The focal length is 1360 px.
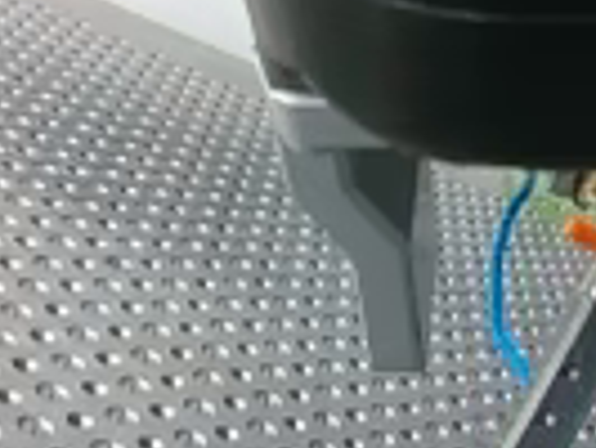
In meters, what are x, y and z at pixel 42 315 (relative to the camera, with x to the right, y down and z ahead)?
(-0.078, 0.029, 0.448)

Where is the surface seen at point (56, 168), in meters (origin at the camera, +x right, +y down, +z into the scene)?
(-0.092, -0.021, 0.562)

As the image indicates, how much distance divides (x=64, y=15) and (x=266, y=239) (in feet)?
0.775

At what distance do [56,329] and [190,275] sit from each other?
0.083 m

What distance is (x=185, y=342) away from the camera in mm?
466

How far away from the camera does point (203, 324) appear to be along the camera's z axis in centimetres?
48.2

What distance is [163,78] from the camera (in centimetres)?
72.2

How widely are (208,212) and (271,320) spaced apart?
0.085 meters

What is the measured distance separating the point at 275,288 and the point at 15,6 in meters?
0.274

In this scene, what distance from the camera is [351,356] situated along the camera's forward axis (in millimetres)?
503

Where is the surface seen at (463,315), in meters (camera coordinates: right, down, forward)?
(0.070, 0.039, 0.582)

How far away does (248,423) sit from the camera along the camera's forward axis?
1.425 feet

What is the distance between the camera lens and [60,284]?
472 mm

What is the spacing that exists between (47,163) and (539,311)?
0.225 m

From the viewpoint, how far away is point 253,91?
2.503 ft

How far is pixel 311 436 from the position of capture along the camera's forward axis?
439 millimetres

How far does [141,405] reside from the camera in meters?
0.419
